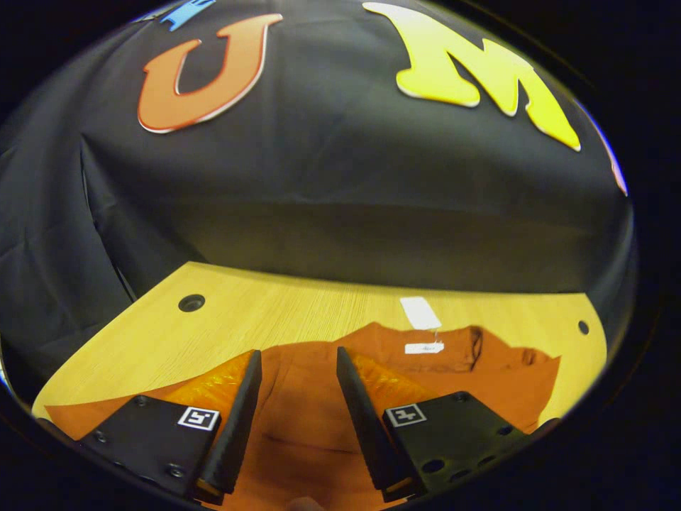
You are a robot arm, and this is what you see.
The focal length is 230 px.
Straight-line distance, the orange garment at column 466, row 387 to the point at column 421, row 294: 22.1 centimeters.
Comparing the white paper tag at column 420, row 311 with the orange garment at column 466, row 387, the object at greater depth is the white paper tag.
The estimated depth of the wooden table at column 267, row 311 from the camera is 34.6 centimeters.
The range from the camera to the point at column 455, row 378 is 22.3 centimeters.
The point at column 421, row 294 is at a depth of 40.4 centimeters.
The point at column 409, row 316 appears at a camera distance of 35.1 centimeters.
The segment joining the point at column 276, row 95 and the wooden table at column 267, row 311 has a length of 37.9 centimeters.
In camera coordinates, the point at column 276, row 95 has a depth of 23.2 centimeters.
